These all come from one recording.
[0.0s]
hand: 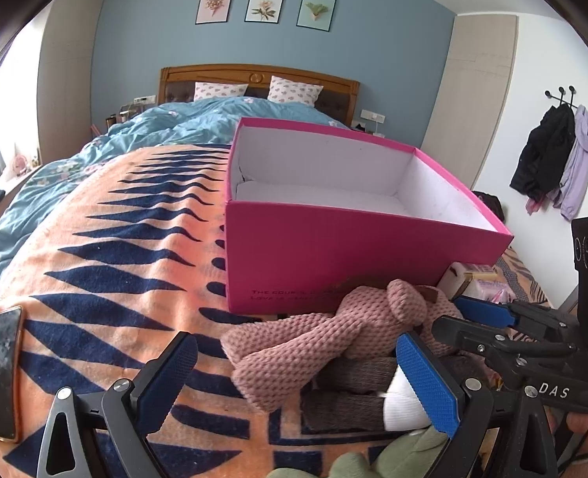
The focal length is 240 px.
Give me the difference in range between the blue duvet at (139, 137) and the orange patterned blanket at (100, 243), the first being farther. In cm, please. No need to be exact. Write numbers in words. Seventy-one centimetres.
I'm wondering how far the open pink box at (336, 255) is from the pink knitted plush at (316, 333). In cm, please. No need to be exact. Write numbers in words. Six centimetres.
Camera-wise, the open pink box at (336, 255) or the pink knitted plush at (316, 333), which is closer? The pink knitted plush.
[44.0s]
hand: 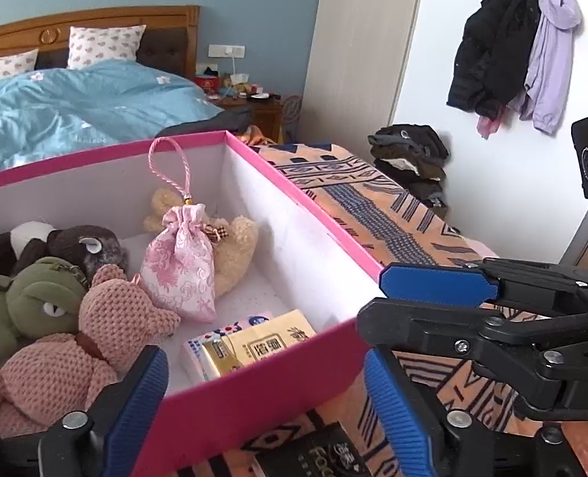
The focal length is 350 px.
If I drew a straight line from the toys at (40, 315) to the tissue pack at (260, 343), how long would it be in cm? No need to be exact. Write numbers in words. Fifteen centimetres.
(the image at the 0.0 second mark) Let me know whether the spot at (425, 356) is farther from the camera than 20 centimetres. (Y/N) N.
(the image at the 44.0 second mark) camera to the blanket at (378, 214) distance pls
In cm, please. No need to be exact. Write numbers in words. Forty-seven centimetres.
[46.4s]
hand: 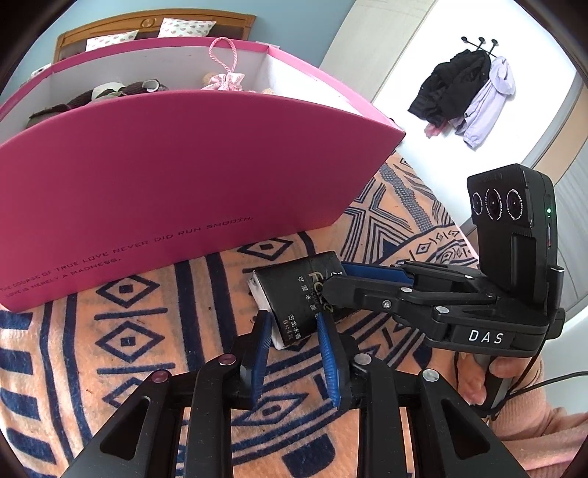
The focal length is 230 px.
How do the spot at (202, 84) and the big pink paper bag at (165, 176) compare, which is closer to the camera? The big pink paper bag at (165, 176).
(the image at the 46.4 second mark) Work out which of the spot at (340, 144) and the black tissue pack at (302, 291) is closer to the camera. The spot at (340, 144).
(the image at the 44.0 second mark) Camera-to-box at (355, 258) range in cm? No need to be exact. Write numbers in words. Twenty-two centimetres.
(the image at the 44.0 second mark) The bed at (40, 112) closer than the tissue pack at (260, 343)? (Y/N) N.
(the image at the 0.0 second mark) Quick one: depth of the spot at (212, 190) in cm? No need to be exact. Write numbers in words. Thirty-five centimetres.
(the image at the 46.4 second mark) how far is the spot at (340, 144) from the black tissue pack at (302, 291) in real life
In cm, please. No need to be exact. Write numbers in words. Nine centimetres.
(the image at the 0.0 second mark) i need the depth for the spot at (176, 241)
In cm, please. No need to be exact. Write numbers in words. Twenty-three centimetres.
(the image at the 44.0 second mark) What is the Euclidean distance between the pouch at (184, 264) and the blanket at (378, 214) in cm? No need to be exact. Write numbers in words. Thirty centimetres.
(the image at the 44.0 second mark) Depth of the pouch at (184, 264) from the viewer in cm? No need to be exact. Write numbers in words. Twenty-six centimetres.
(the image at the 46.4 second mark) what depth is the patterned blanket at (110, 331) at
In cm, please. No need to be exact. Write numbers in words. Nine centimetres.
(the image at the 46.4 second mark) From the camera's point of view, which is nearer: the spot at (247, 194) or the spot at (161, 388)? The spot at (161, 388).
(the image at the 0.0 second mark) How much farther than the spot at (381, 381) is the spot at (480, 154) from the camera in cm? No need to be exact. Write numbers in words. One hundred thirty centimetres.
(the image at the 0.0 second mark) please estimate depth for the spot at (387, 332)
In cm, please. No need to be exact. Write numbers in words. Thirteen centimetres.
